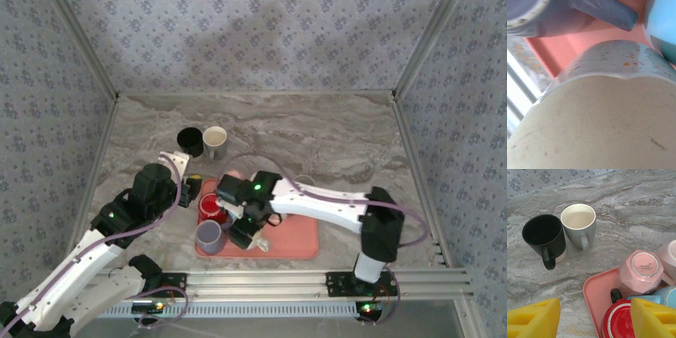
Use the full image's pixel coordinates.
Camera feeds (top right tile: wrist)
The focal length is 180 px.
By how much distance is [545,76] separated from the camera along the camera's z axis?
0.667 feet

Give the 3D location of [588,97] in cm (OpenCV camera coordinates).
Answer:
(-0.1, 0.5, 6.1)

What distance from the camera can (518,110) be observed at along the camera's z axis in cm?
22.6

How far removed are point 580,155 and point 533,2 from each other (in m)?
0.079

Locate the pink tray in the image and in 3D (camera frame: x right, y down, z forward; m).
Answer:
[594, 33], at (0.003, -0.049, 0.174)

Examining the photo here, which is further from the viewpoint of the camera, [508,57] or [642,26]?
[508,57]

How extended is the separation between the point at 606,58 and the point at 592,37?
9.6 centimetres

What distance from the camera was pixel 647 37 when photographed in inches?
5.94

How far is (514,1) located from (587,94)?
0.220 ft

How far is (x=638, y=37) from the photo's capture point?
16.6 centimetres

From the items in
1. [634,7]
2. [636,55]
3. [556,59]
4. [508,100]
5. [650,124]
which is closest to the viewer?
[650,124]

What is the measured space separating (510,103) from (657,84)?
202mm

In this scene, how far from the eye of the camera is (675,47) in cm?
8.4

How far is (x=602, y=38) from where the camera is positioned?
17.4 centimetres

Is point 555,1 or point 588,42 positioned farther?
point 588,42

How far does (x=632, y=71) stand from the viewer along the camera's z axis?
7.0 centimetres

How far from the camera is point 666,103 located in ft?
0.189

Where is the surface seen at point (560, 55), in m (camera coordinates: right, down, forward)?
(-0.031, -0.029, 0.188)
